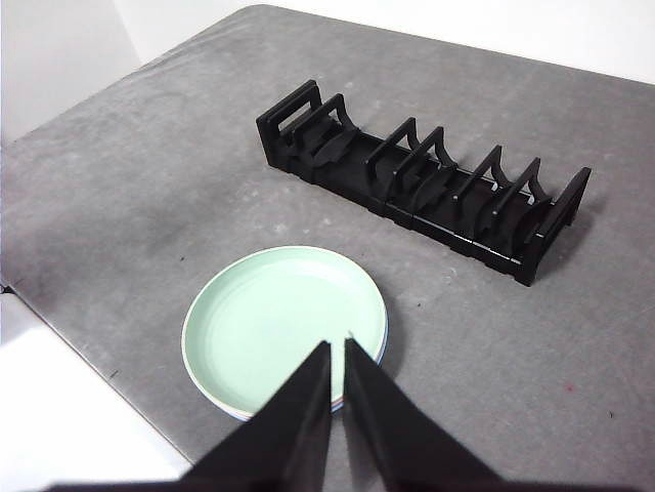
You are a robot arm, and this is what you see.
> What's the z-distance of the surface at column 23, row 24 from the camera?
130.8 centimetres
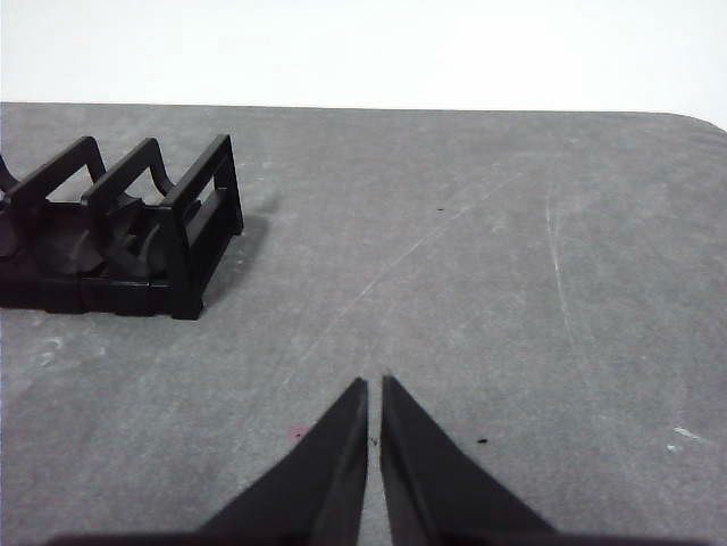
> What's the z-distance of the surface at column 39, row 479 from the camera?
22.8 centimetres
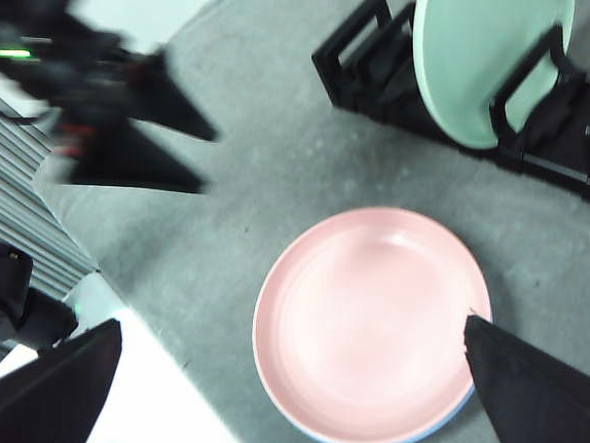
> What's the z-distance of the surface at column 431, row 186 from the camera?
46.5 centimetres
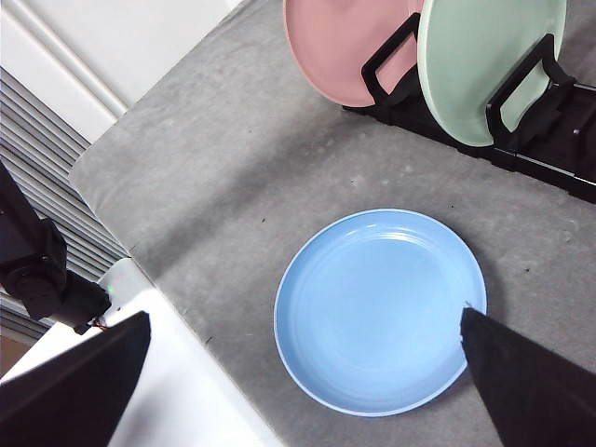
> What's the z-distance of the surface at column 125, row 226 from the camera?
64.4 centimetres
